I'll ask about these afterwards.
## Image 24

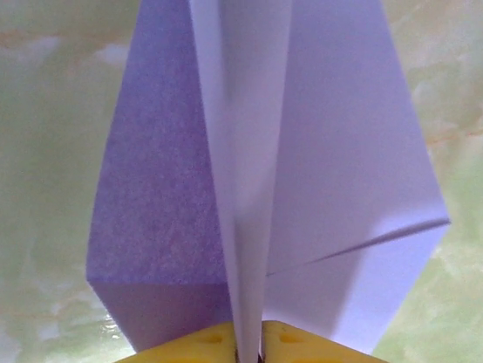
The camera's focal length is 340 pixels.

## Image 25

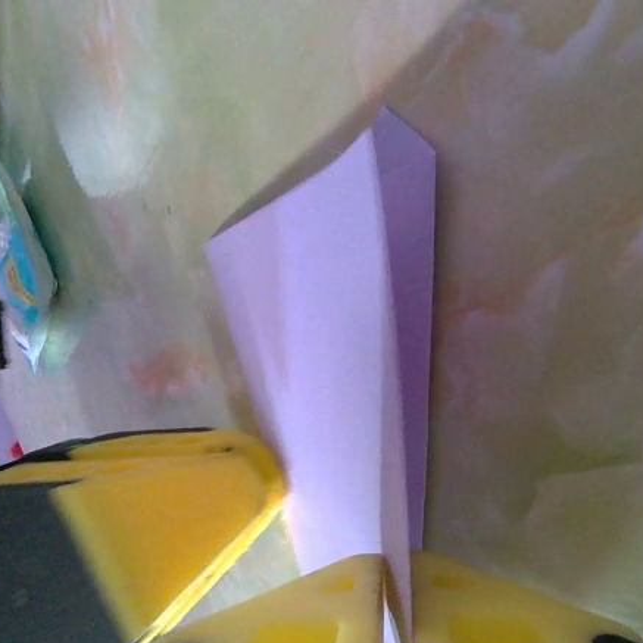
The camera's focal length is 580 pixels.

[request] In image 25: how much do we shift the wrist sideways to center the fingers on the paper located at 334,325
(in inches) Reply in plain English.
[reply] I'd say 0.4 inches to the left.
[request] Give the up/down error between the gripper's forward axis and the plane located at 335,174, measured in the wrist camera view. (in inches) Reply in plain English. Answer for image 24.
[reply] 1.4 inches up in the tool frame.
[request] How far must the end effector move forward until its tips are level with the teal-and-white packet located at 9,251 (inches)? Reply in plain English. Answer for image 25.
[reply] 6.6 inches more.
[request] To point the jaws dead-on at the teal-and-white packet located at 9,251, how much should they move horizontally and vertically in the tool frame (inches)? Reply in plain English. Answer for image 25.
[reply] The move is 6.3 inches to the left and 0.4 inches up.
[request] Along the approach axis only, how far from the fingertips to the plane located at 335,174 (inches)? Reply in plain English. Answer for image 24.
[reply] 0.6 inches in the pointing direction.
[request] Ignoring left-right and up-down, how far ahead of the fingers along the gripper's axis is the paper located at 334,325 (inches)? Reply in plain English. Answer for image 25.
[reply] Around 1.3 inches to go.
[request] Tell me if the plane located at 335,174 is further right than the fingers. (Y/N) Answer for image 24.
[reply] Y.
